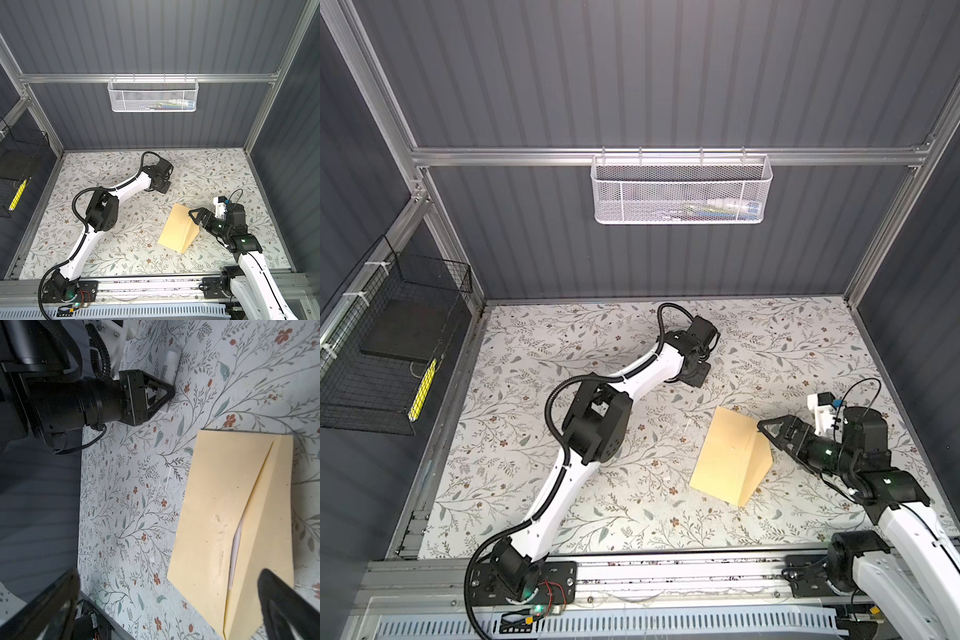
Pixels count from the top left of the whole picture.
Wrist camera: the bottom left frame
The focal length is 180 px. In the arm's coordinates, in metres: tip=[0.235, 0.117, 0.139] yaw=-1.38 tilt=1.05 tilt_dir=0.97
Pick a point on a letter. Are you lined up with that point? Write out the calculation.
Letter: pixel (236, 541)
Going straight down, the gripper lands at: (269, 548)
Error right in the image ~ -0.035 m
Error up in the image ~ 0.002 m
Image right, in the arm's axes = (cos(yaw), sin(yaw)) = (cos(-1.38), sin(-1.38)) = (0.190, -0.982)
Image up, in the arm's axes = (-sin(yaw), cos(yaw)) = (0.982, 0.190)
Move = error right * image right + error up * image up = -0.035 * (0.190, -0.982) + 0.002 * (0.982, 0.190) = (-0.005, 0.035) m
Target = tip + move = (0.235, 0.117) + (-0.005, 0.035) = (0.230, 0.152) m
Length of the move = sqrt((-0.005)**2 + 0.035**2) = 0.035 m
Lined up (within 0.02 m)? 0.035 >= 0.02, so no
